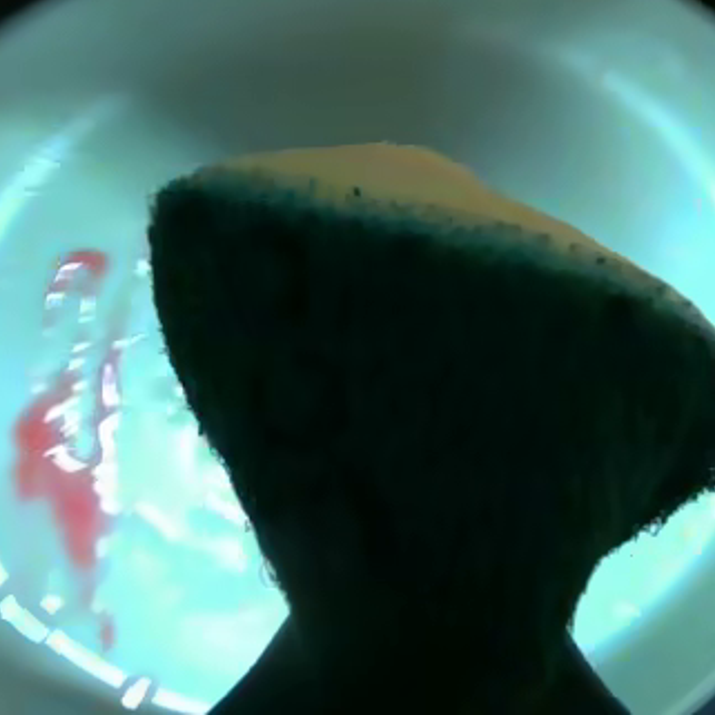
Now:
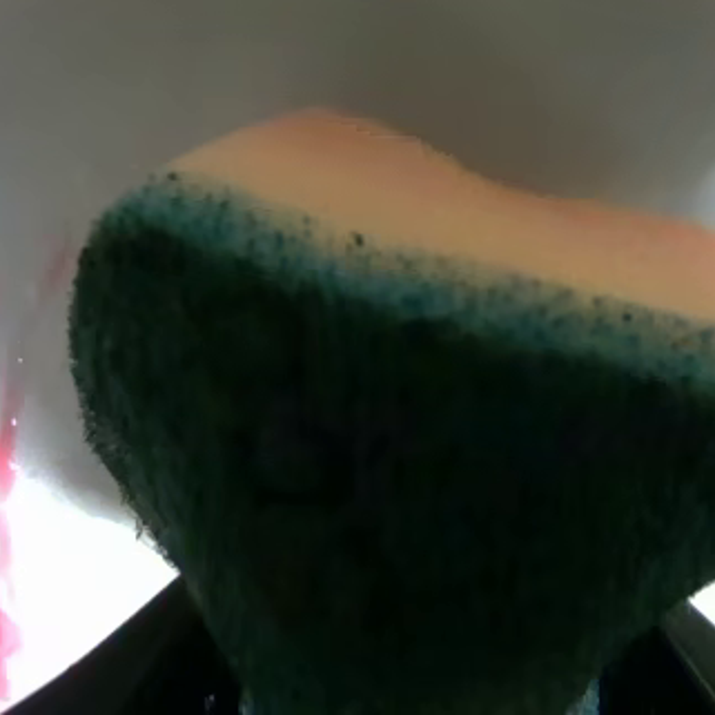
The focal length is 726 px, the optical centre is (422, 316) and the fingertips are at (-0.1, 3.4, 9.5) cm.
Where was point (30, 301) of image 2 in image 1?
[137, 267]
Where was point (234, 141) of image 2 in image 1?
[284, 152]
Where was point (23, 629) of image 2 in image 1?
[107, 515]
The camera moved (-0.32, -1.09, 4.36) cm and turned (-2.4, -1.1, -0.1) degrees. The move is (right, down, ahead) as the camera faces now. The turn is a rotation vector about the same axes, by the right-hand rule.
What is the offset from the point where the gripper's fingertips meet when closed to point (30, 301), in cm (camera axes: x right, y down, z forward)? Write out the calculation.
In image 1: (137, 267)
Lens distortion: small
Corrected for the turn = (137, 267) rotated by (2.4, 1.1, 0.1) degrees = (152, 236)
Disparity in x = 152 - 30 = 122 px
Pixels from centre = 152 - 422 = -270 px
Depth = (focal length * move right - pixels from centre * move ahead) / disparity = (726 * (-0.32) - (-270) * 4.36) / 122 = (-232.32 - (-1177.2)) / 122 = 944.88 / 122 = 7.7 cm
Right of the camera = (x - centre x) * depth / focal length = (30 - 422) * 7.7 / 726 = -4.2 cm
Down from the camera = (y - centre y) * depth / focal length = (301 - 316) * 7.7 / 726 = -0.2 cm
From the fingertips = (right, down, depth) - fingertips = (-4.2, -0.2, 7.7) - (-0.1, 3.4, 9.5) = (-4.1, -3.6, -1.8) cm
Between the fingers? no
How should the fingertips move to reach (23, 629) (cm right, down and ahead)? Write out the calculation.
In image 1: (107, 515)
Lens distortion: small
Corrected for the turn = (107, 515) rotated by (2.4, 1.1, 0.1) degrees = (126, 481)
Disparity in y = 481 - 629 = -148 px
Pixels from centre = 481 - 316 = 165 px
Depth = (focal length * move down - pixels from centre * move ahead) / disparity = (726 * (-1.09) - 165 * 4.36) / (-148) = (-791.34 - 719.4) / (-148) = -1510.74 / (-148) = 10.2 cm
Right of the camera = (x - centre x) * depth / focal length = (23 - 422) * 10.2 / 726 = -5.6 cm
Down from the camera = (y - centre y) * depth / focal length = (629 - 316) * 10.2 / 726 = 4.4 cm
From the fingertips = (right, down, depth) - fingertips = (-5.6, 4.4, 10.2) - (-0.1, 3.4, 9.5) = (-5.5, 1.0, 0.7) cm
Between the fingers? no
